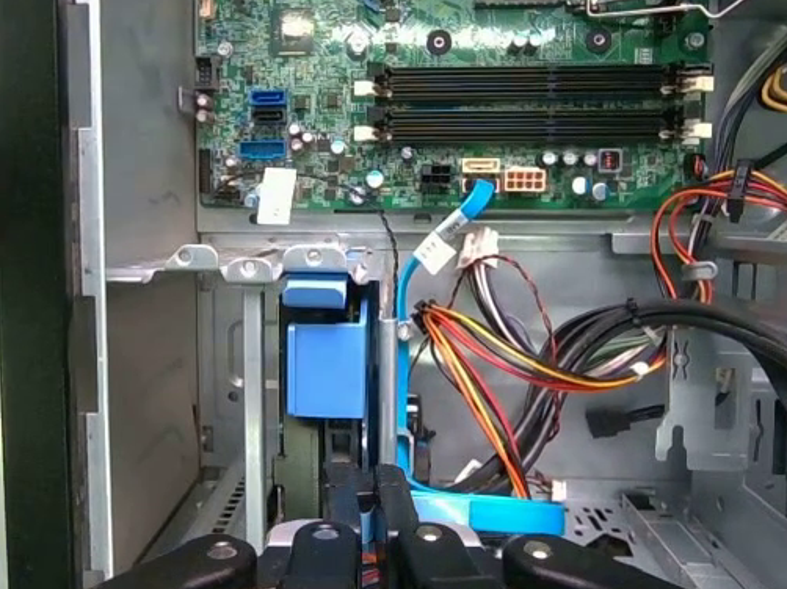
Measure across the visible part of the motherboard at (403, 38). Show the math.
True size ≈ 24.3 cm
Edges: (198, 38), (707, 38)
Size in pixels = 707 - 198 = 509 px
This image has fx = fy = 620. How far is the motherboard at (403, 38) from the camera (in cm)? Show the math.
Depth = focal length · true size / size in pixels = 620 · 24.3 / 509 = 29.6 cm
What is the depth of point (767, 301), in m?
0.25
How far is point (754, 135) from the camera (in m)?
0.30
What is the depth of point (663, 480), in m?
0.32
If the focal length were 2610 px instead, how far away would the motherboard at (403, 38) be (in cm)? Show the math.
Depth = focal length · true size / size in pixels = 2610 · 24.3 / 509 = 124.6 cm
